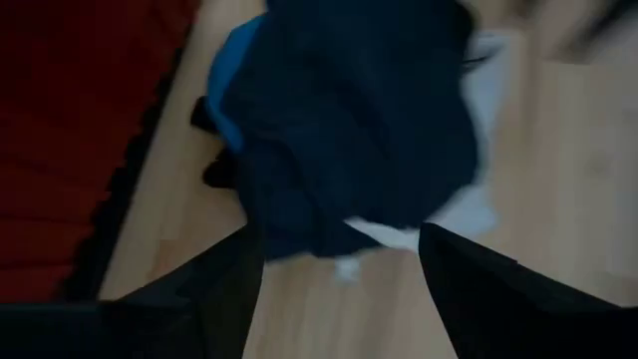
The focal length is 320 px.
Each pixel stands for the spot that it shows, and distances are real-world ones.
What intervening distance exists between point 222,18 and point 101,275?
0.30 metres

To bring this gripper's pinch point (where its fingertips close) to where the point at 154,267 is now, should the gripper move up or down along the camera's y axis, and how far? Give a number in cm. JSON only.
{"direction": "down", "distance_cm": 6.3}

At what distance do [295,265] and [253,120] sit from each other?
163 millimetres

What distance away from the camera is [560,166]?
338mm

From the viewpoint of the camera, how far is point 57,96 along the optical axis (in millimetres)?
213

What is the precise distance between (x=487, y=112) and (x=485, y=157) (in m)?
0.05

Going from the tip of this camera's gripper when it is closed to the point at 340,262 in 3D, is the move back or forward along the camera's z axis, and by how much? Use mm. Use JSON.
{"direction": "forward", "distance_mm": 207}

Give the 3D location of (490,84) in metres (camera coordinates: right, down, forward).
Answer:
(0.187, -0.109, 0.353)

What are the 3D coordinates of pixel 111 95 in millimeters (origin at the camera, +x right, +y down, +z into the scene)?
(-173, -72, 263)

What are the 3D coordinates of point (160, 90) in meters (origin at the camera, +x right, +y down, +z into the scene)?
(-0.170, -0.098, 0.338)

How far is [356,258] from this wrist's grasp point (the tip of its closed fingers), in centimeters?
21.7

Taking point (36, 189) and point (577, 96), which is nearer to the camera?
point (36, 189)

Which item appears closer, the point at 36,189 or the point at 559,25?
the point at 36,189

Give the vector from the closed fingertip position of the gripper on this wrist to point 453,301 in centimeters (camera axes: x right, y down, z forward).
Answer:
(2.5, 1.3, -2.4)

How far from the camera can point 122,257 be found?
0.31 meters

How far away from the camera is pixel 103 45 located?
0.24m

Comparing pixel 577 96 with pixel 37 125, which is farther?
pixel 577 96

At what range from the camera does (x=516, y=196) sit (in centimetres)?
33.1

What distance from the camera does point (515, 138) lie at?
1.125ft

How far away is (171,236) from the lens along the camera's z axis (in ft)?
1.04

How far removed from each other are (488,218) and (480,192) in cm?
2.7

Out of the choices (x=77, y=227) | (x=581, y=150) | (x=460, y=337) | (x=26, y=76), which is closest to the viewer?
(x=460, y=337)

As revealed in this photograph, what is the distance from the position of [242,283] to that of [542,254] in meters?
0.34

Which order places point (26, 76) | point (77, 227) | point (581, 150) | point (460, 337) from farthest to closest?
1. point (581, 150)
2. point (77, 227)
3. point (26, 76)
4. point (460, 337)

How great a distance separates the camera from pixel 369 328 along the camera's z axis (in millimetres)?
305

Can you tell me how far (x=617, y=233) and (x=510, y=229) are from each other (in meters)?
0.11

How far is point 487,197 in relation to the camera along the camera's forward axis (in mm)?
330
